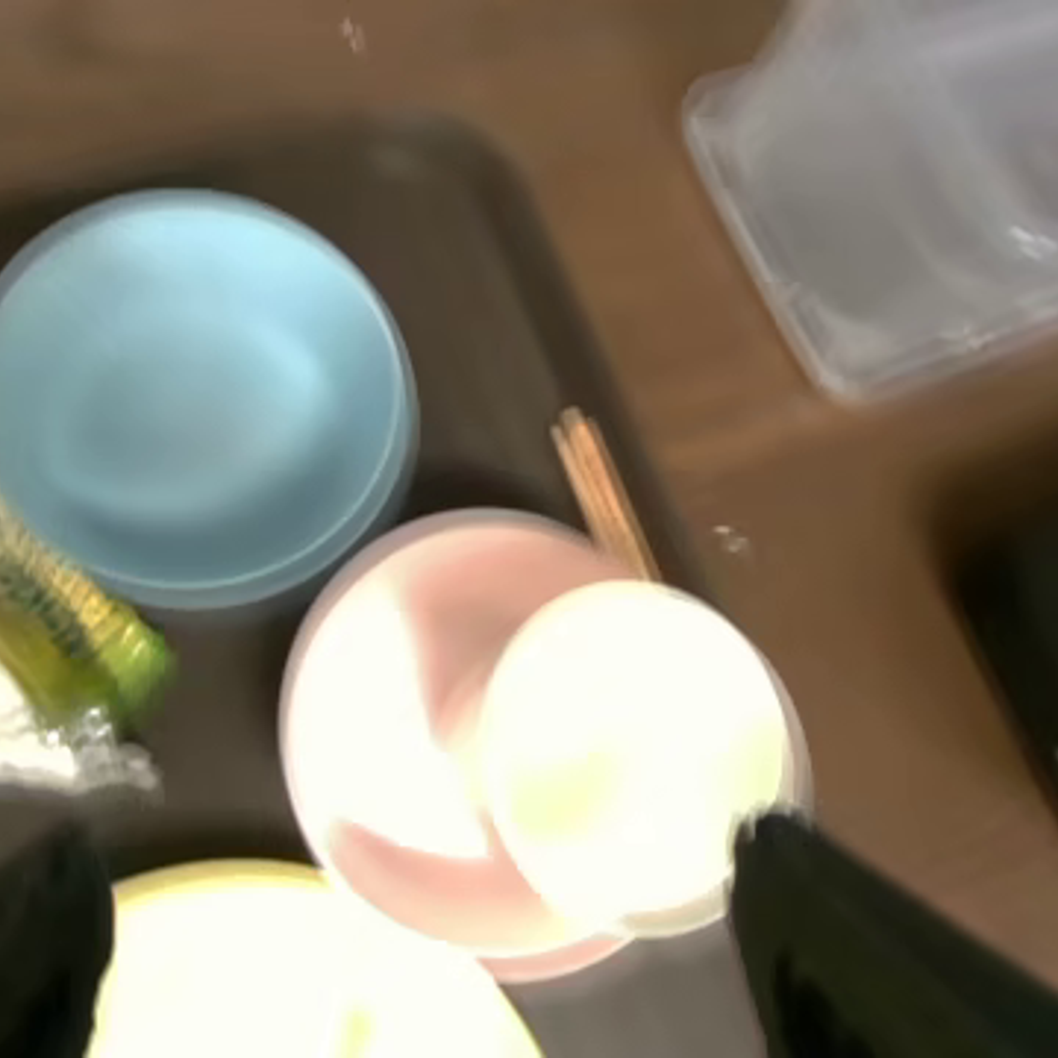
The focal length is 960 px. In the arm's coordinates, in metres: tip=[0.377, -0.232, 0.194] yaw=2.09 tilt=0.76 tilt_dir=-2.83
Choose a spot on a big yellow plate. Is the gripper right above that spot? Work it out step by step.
Big yellow plate: pixel (260, 968)
Going straight down, the gripper lands at: (269, 828)
Error right in the picture: about -0.001 m
Error up in the picture: about -0.038 m
Picture right, in the arm's axes = (cos(yaw), sin(yaw)) = (cos(2.09), sin(2.09)) = (-0.496, 0.868)
Picture up, in the arm's axes = (-sin(yaw), cos(yaw)) = (-0.868, -0.496)
Move = error right * picture right + error up * picture up = -0.001 * (-0.496, 0.868) + (-0.038) * (-0.868, -0.496) = (0.033, 0.018) m
Target = tip + move = (0.377, -0.232) + (0.033, 0.018) = (0.410, -0.214) m
Distance to move = sqrt(0.033^2 + 0.018^2) = 0.038 m
Lined up (within 0.02 m)? 0.038 >= 0.02, so no
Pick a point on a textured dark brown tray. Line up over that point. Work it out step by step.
Textured dark brown tray: pixel (395, 186)
Going straight down, the gripper lands at: (269, 828)
Error right in the picture: about 0.033 m
Error up in the picture: about 0.223 m
Picture right, in the arm's axes = (cos(yaw), sin(yaw)) = (cos(2.09), sin(2.09)) = (-0.496, 0.868)
Picture up, in the arm's axes = (-sin(yaw), cos(yaw)) = (-0.868, -0.496)
Move = error right * picture right + error up * picture up = 0.033 * (-0.496, 0.868) + 0.223 * (-0.868, -0.496) = (-0.210, -0.082) m
Target = tip + move = (0.377, -0.232) + (-0.210, -0.082) = (0.167, -0.314) m
Distance to move = sqrt((-0.210)^2 + (-0.082)^2) = 0.225 m
Lined up to begin with (within 0.02 m)? 0.225 >= 0.02, so no
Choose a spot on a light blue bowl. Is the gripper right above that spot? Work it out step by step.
Light blue bowl: pixel (195, 407)
Going straight down, the gripper lands at: (269, 828)
Error right in the picture: about -0.030 m
Error up in the picture: about 0.130 m
Picture right, in the arm's axes = (cos(yaw), sin(yaw)) = (cos(2.09), sin(2.09)) = (-0.496, 0.868)
Picture up, in the arm's axes = (-sin(yaw), cos(yaw)) = (-0.868, -0.496)
Move = error right * picture right + error up * picture up = -0.030 * (-0.496, 0.868) + 0.130 * (-0.868, -0.496) = (-0.098, -0.091) m
Target = tip + move = (0.377, -0.232) + (-0.098, -0.091) = (0.279, -0.323) m
Distance to move = sqrt((-0.098)^2 + (-0.091)^2) = 0.134 m
Lined up (within 0.02 m)? 0.134 >= 0.02, so no
